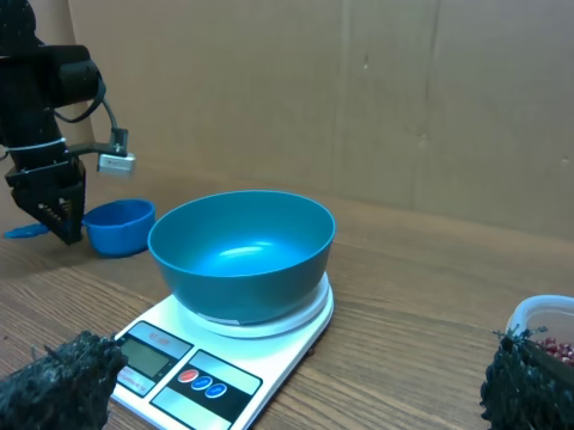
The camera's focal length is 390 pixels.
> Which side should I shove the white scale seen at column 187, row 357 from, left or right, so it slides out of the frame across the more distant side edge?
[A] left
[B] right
A
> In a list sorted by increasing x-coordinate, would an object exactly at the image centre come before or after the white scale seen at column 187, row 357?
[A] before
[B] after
B
